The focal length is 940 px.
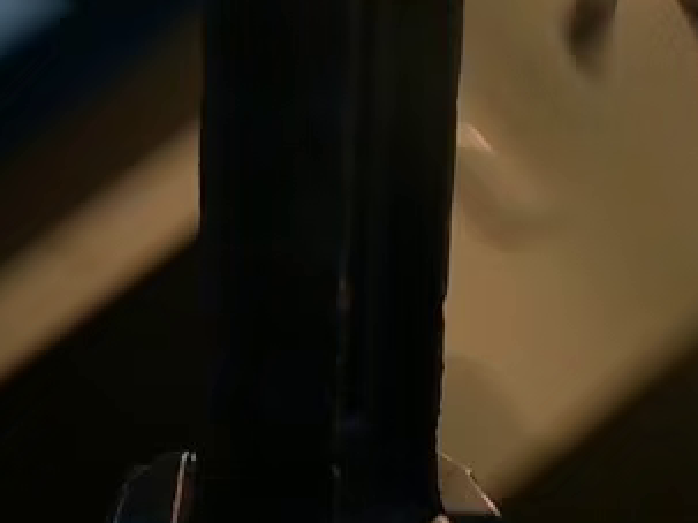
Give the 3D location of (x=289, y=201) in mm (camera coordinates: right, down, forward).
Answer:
(-4, -4, 65)

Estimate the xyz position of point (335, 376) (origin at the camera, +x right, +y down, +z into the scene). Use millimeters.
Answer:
(-1, 8, 67)

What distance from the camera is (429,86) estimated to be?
0.072 m

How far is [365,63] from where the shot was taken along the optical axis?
67 mm

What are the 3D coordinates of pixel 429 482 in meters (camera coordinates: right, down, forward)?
(0.006, 0.018, 0.076)

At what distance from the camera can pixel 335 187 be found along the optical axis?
65mm

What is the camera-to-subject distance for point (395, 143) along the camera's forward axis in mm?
70

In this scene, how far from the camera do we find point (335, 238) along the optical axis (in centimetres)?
6.5

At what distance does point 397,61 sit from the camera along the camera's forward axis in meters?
0.070

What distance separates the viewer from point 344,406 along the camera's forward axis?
6.8 centimetres

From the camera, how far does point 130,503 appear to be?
80 mm

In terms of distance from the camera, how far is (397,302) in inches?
2.77
